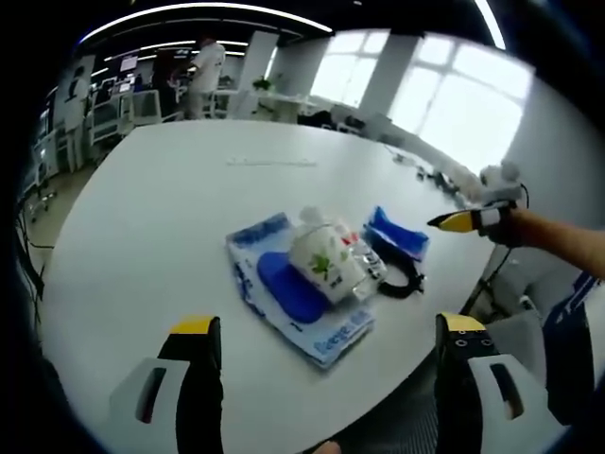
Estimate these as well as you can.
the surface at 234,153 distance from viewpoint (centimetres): 52.6
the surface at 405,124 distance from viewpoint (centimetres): 234.1
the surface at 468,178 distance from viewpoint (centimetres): 123.1
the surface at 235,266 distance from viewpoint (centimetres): 24.7
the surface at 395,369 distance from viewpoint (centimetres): 20.1
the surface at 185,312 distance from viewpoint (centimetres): 17.9
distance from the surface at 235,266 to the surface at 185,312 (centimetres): 9.4
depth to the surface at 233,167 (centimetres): 45.7
